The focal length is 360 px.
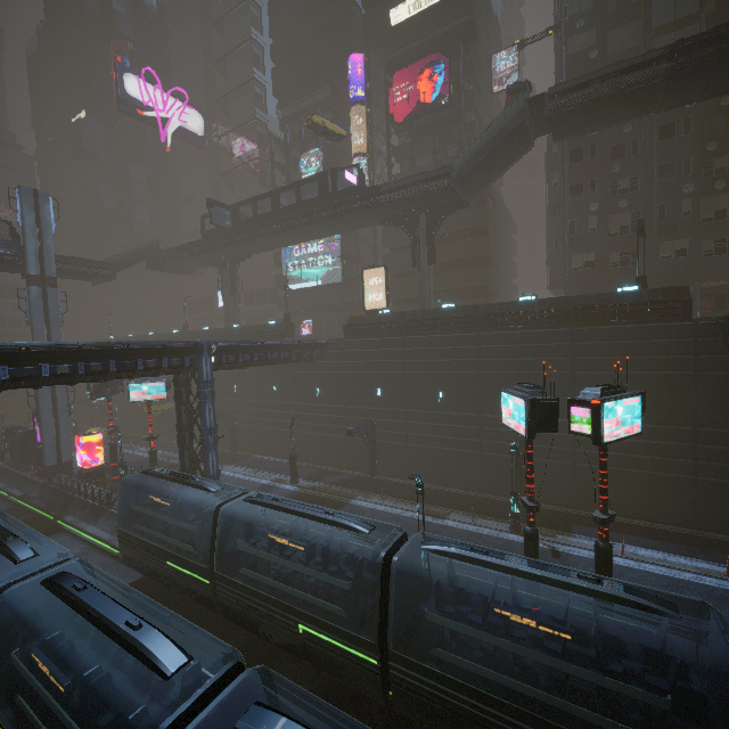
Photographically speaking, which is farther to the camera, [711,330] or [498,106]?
[498,106]

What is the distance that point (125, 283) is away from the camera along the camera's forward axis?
7988cm

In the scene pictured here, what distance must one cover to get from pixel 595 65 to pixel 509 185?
4900 centimetres

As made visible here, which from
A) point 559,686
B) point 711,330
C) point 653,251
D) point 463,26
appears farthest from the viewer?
point 463,26

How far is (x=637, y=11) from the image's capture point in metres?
29.4

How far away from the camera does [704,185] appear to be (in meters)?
28.1

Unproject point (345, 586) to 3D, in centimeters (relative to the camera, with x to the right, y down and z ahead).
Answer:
(-63, 742, 1221)

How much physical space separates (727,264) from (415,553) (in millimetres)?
33039

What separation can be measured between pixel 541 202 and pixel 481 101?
48653 millimetres

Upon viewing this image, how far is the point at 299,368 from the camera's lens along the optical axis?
35625mm

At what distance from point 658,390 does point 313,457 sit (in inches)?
1084

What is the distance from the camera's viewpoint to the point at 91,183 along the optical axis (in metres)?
77.7

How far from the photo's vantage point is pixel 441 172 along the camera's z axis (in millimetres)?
27328

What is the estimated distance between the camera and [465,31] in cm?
3531

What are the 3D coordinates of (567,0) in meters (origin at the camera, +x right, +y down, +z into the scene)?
(16.84, -30.14, 30.19)

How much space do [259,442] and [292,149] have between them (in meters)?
38.8

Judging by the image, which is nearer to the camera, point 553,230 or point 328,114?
point 553,230

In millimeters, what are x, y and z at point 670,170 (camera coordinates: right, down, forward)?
(23494, -14919, 28000)

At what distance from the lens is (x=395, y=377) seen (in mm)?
30219

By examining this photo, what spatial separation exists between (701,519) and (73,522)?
133 feet

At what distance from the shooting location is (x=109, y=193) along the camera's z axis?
253 ft

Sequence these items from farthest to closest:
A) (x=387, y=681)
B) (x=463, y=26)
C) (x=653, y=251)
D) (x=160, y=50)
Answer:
(x=160, y=50)
(x=463, y=26)
(x=653, y=251)
(x=387, y=681)

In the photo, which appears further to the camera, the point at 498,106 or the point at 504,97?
the point at 504,97
